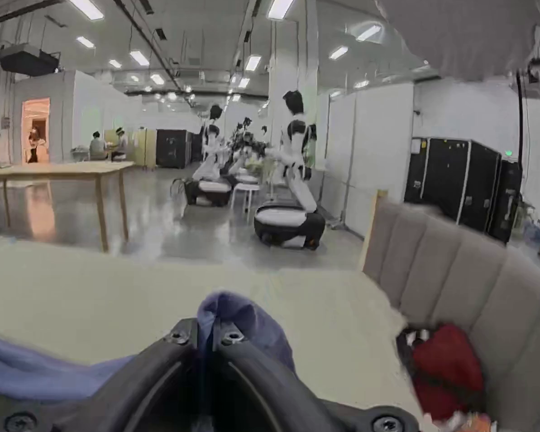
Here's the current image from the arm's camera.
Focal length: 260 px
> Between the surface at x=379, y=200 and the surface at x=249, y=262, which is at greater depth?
the surface at x=249, y=262
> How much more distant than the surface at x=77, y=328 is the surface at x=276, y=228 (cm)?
roughly 194 centimetres
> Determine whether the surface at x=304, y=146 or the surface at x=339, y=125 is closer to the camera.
the surface at x=304, y=146
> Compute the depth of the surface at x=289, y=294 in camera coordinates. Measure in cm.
roughly 88 centimetres
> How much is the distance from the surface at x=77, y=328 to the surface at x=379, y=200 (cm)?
roughly 115 centimetres
